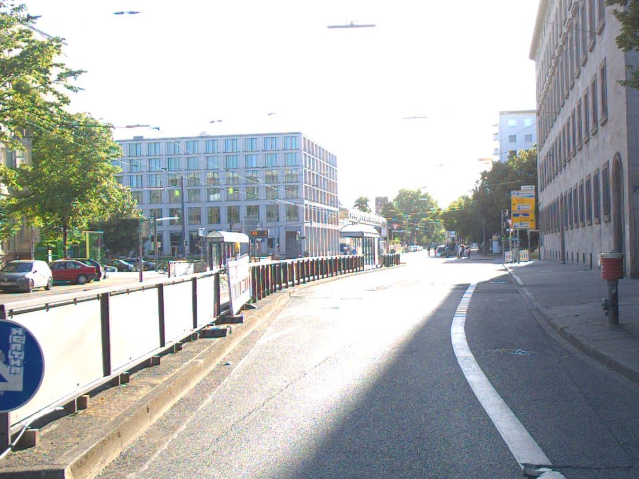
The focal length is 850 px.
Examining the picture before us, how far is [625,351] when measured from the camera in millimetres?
11159

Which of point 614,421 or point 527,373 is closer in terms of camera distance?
point 614,421

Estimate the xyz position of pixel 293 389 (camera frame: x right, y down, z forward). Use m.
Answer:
(-0.29, 1.58, 9.50)

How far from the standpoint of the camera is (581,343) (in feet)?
43.4

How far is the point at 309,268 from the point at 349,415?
30626mm

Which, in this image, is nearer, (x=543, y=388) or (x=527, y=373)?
(x=543, y=388)

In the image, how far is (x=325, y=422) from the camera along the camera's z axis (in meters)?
7.65

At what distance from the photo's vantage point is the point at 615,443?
6734 mm

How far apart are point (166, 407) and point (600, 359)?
6373 mm

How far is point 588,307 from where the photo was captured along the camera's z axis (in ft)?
59.4

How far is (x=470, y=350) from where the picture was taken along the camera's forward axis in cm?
1255

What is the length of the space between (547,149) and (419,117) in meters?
22.8

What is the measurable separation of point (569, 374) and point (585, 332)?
368 centimetres

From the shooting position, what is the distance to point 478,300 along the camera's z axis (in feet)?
75.8

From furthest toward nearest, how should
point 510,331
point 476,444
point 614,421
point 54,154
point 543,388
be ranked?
point 54,154 > point 510,331 > point 543,388 > point 614,421 > point 476,444

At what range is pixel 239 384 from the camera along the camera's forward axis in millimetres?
9900

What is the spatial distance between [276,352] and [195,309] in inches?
59.7

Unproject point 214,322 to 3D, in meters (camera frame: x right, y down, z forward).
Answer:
(-1.77, 1.34, 14.73)

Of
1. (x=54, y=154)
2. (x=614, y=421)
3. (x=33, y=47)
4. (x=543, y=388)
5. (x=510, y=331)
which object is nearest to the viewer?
(x=614, y=421)

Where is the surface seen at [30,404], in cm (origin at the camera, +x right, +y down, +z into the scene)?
(-194, 106, 595)

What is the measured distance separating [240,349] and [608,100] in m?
26.7

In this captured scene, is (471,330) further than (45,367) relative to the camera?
Yes

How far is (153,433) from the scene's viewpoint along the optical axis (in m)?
7.27
